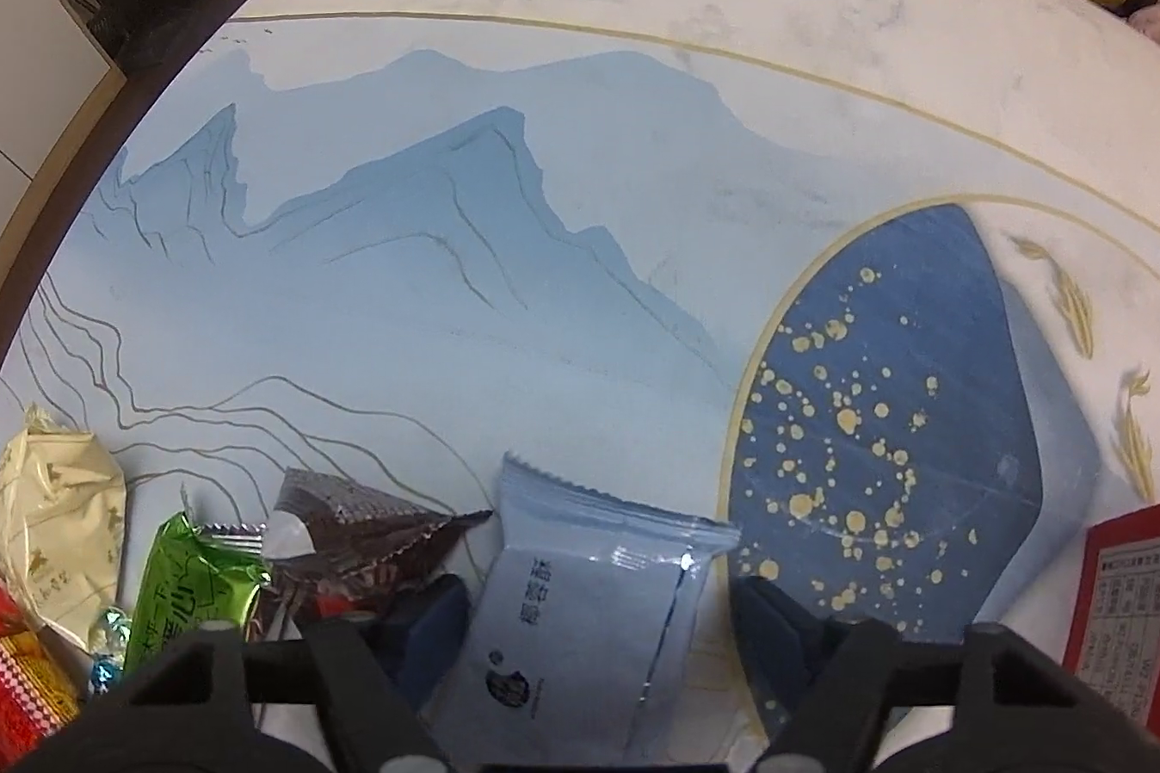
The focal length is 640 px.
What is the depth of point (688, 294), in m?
0.190
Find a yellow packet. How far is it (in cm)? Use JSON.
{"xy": [81, 507], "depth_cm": 14.9}
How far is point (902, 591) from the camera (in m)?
0.164
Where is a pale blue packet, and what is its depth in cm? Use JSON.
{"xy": [573, 658], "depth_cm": 14.1}
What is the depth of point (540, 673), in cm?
14.1
